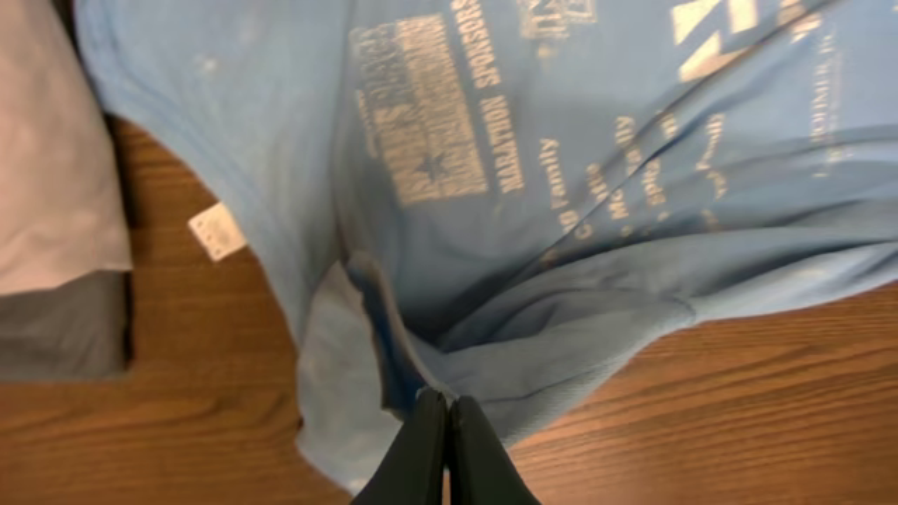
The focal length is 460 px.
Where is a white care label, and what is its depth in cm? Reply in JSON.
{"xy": [213, 225], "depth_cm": 24.8}
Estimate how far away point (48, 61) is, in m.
0.194
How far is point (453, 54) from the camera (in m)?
0.228
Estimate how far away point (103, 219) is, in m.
0.210
